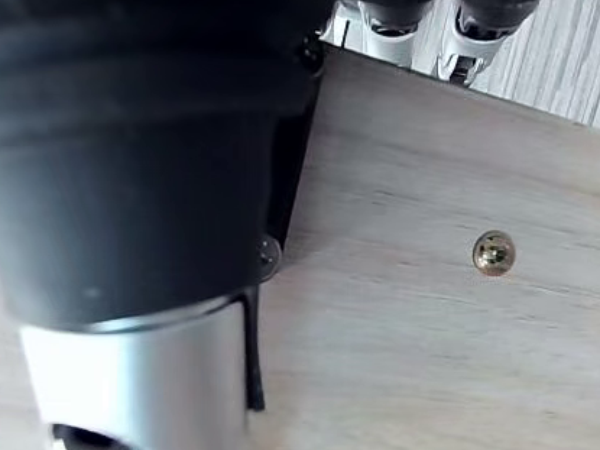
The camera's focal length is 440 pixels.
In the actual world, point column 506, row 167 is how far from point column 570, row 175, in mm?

17 millimeters.

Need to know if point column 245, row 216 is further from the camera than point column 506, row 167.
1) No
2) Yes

1)

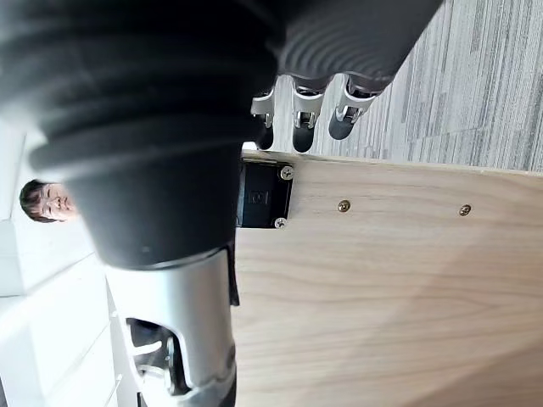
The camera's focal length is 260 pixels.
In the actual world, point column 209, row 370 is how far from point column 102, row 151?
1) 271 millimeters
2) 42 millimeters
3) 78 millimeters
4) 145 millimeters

3)

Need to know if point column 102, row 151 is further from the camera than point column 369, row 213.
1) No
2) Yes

1)

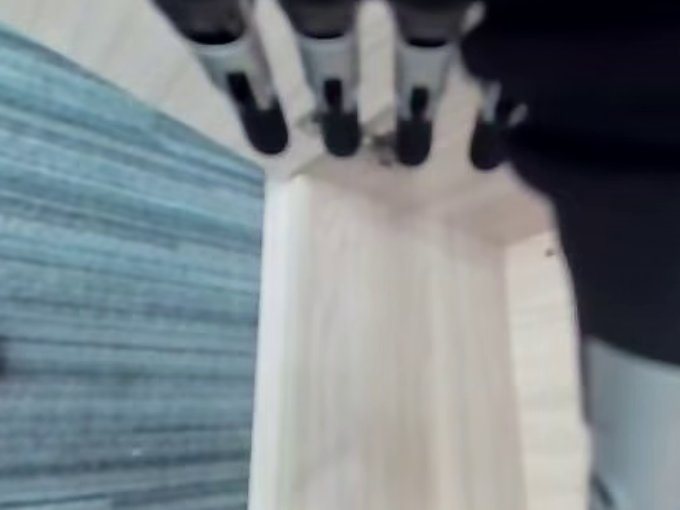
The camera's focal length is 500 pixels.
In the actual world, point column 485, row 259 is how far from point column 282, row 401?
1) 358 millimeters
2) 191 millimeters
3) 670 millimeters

1)

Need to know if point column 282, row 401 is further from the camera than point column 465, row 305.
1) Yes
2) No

2)

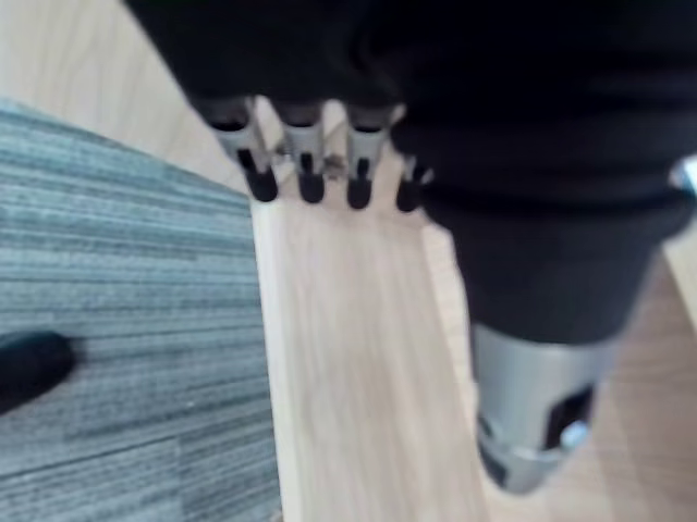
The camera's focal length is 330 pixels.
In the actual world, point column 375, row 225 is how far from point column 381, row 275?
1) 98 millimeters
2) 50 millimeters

1)

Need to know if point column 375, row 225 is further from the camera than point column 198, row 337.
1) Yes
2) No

1)

